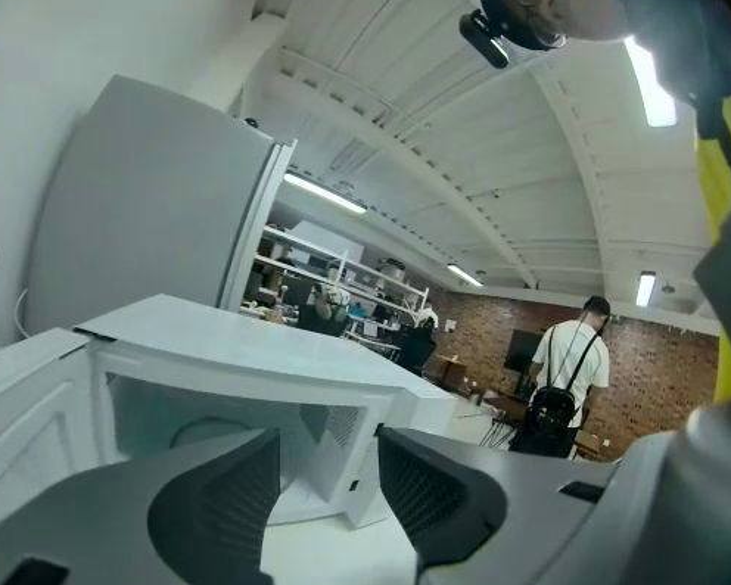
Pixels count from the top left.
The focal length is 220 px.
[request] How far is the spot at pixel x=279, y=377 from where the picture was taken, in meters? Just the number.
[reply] 0.178
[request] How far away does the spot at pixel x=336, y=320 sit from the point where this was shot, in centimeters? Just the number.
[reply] 196.9
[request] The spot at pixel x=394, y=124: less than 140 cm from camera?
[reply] No.
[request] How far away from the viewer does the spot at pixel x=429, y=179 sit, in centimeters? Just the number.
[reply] 238.4
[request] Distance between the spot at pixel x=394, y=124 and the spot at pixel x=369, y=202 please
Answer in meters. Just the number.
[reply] 1.766
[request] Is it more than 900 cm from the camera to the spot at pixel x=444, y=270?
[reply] No.
